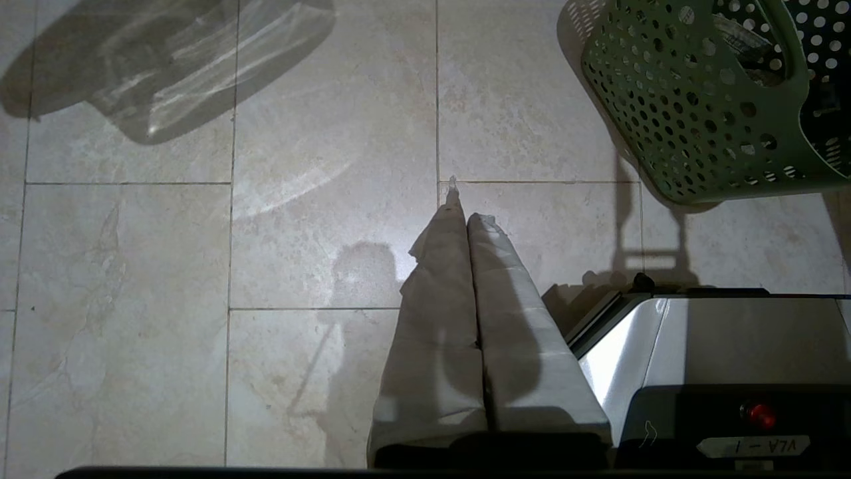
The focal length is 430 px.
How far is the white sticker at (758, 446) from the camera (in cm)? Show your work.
Real size: about 11.6 cm
Opposite edges: (697, 448), (808, 445)
Apparent size = sqrt((808 - 697)^2 + (448 - 445)^2) = 111 px
Depth = focal length * real size / apparent size = 430 * 11.6 / 111 = 44.9 cm
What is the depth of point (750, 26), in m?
0.632
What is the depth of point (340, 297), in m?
0.679
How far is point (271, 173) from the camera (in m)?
0.694
